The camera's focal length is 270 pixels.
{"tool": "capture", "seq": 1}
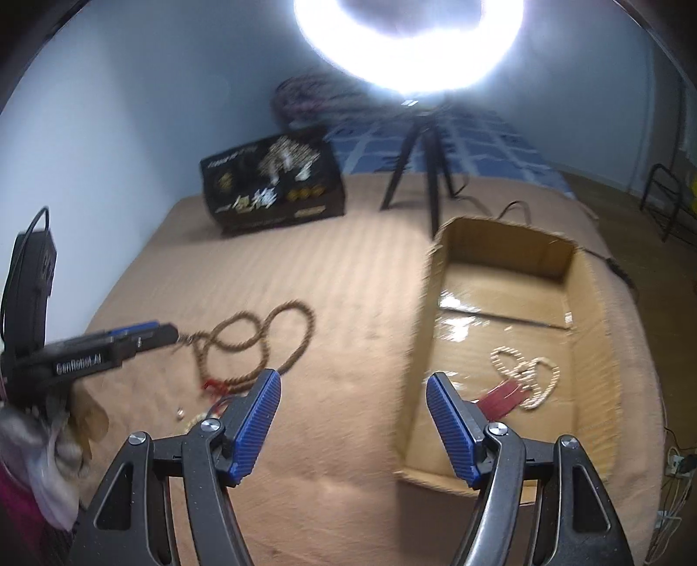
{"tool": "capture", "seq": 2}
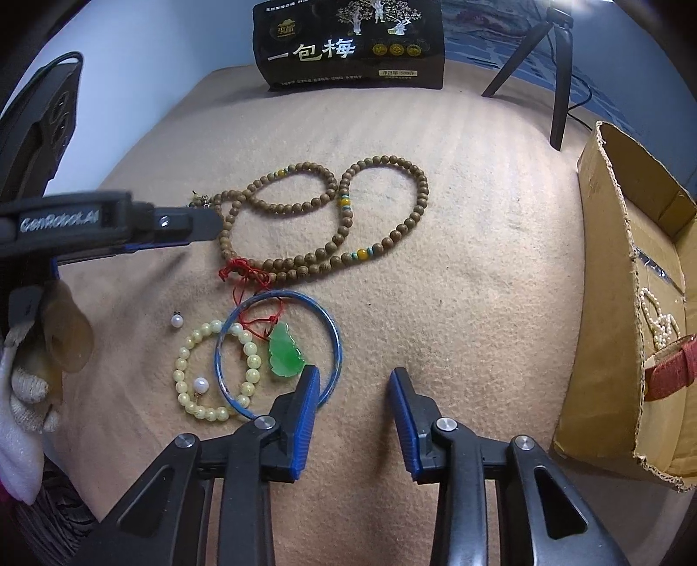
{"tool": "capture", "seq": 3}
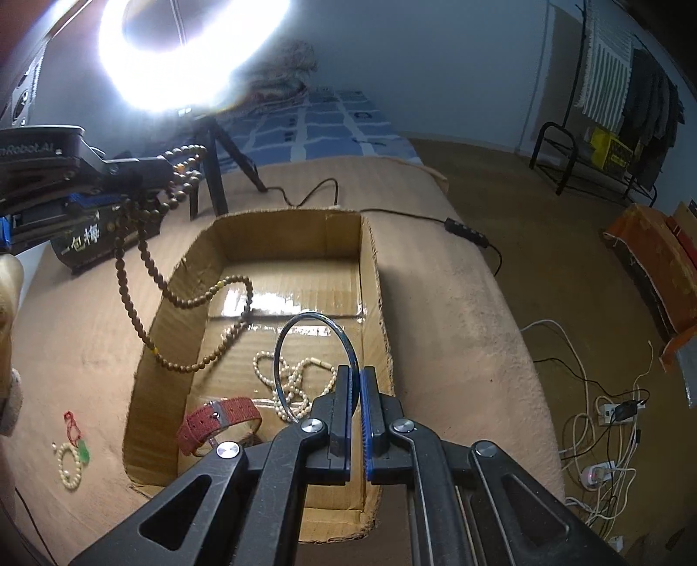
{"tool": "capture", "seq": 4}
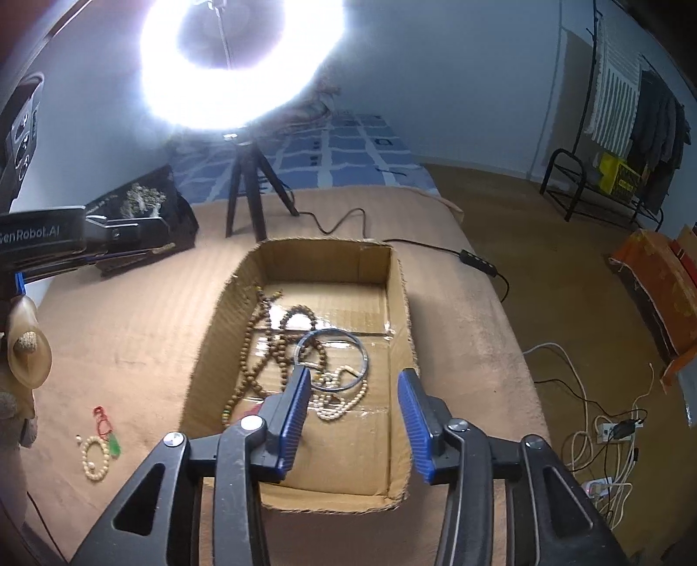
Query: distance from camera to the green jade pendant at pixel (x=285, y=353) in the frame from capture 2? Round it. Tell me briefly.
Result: Close to 13 cm.
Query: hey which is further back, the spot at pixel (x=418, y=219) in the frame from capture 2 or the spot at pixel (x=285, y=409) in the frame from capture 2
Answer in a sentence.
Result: The spot at pixel (x=418, y=219) in the frame from capture 2 sits farther back.
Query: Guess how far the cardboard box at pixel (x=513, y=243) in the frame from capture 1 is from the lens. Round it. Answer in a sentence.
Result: I'd say 27 cm.
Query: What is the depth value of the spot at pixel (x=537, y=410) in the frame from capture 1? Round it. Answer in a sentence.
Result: I'd say 18 cm.
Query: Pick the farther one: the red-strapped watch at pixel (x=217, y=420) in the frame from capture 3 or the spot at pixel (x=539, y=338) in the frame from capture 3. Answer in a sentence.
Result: The spot at pixel (x=539, y=338) in the frame from capture 3 sits farther back.
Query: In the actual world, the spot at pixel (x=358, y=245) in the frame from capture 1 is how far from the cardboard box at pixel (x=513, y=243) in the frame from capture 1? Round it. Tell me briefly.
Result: Best guess: 21 cm.
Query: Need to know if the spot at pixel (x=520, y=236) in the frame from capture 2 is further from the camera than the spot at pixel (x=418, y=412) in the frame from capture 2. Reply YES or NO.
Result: YES
